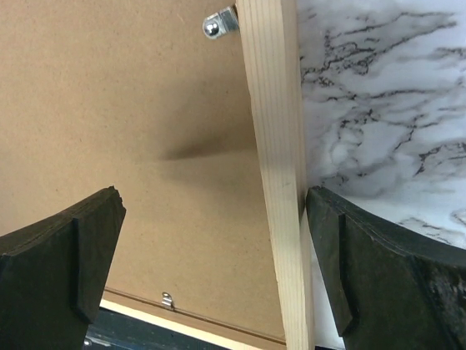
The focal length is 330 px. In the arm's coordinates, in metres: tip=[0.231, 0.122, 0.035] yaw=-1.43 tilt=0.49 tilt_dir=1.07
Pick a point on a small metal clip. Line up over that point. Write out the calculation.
Small metal clip: at (167, 299)
Going straight down, the gripper lands at: (226, 176)
Gap right in the image: about -0.050 m
Gap up in the image: about -0.129 m
Image right, in the arm's axes = (cos(yaw), sin(yaw)) = (cos(-1.43), sin(-1.43)) = (0.140, -0.990)
Image up, in the arm's axes = (-sin(yaw), cos(yaw)) = (0.990, 0.140)
Move = gap right * image right + gap up * image up = -0.050 * (0.140, -0.990) + (-0.129) * (0.990, 0.140) = (-0.135, 0.031) m
Goal = tip + move = (0.231, 0.122) + (-0.135, 0.031) = (0.096, 0.153) m
Length of the move = sqrt((-0.135)^2 + 0.031^2) = 0.139 m
Lined up to begin with (within 0.02 m)? 0.139 >= 0.02, so no
